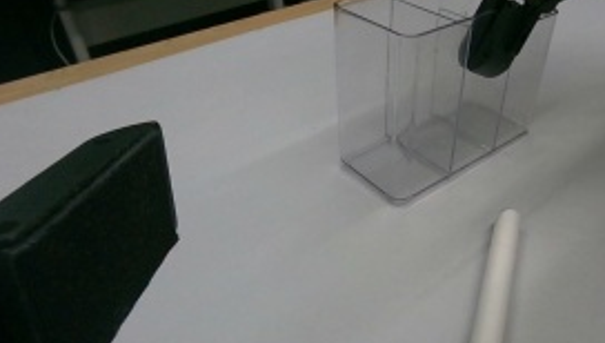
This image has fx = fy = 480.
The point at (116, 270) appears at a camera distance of 0.077 meters.
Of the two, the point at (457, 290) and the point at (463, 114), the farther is the point at (463, 114).
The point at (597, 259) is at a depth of 0.224 meters.
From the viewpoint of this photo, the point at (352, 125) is 0.276 meters away.
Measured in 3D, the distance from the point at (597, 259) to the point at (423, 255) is 0.086 meters.
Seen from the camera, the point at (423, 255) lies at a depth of 0.242 meters.
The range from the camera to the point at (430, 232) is 0.254 meters.
